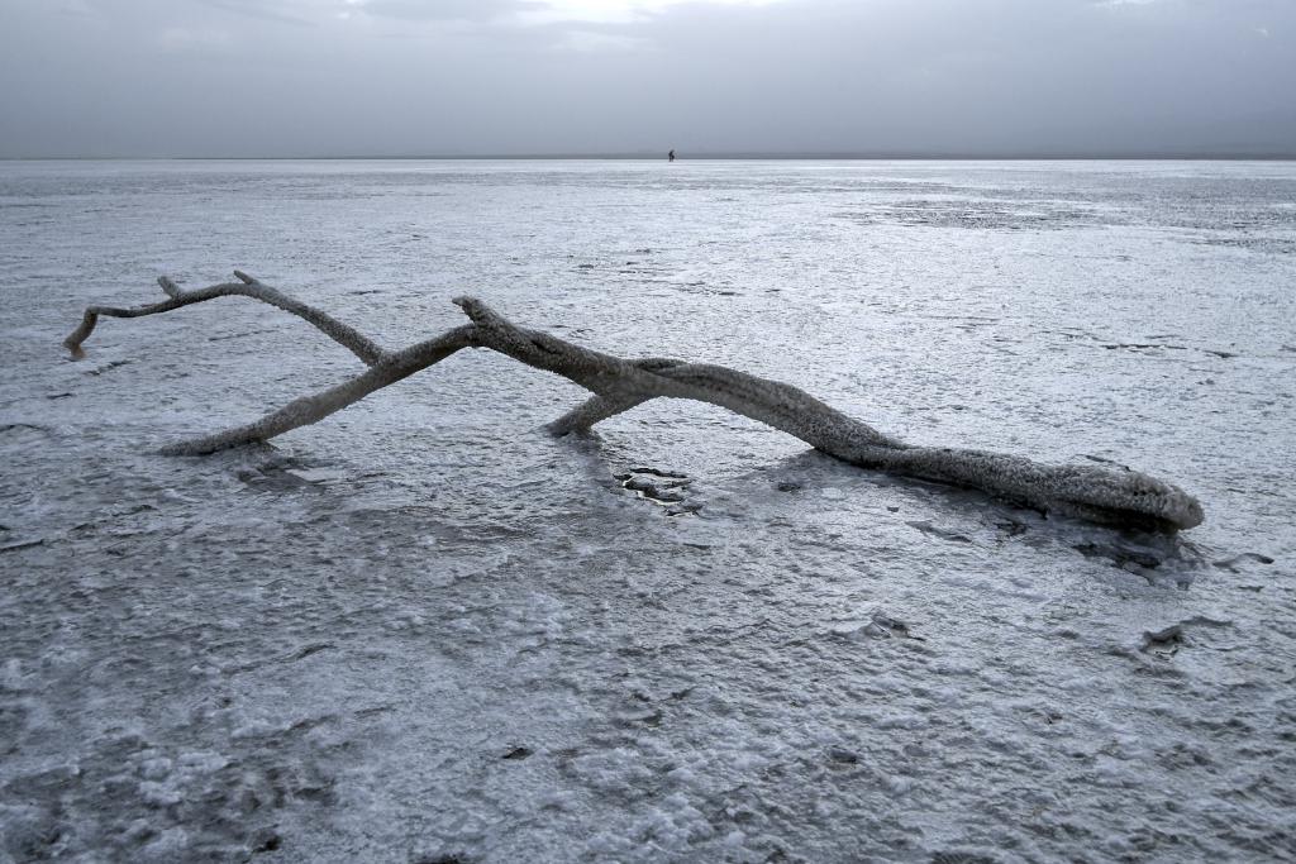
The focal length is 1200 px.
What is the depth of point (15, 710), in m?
2.412
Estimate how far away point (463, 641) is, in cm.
265.6
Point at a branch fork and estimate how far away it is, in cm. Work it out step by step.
Location: (679, 380)
Edge pixels: (87, 310), (1199, 504)
Size in the image = sqrt((1199 - 87)^2 + (504 - 310)^2) = 1129 px
Actual size: about 350.0 cm
Distance from the camera = focal length * actual size / size in the image = 1200 * 350.0 / 1129 = 372.0 cm
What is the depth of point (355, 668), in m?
2.555
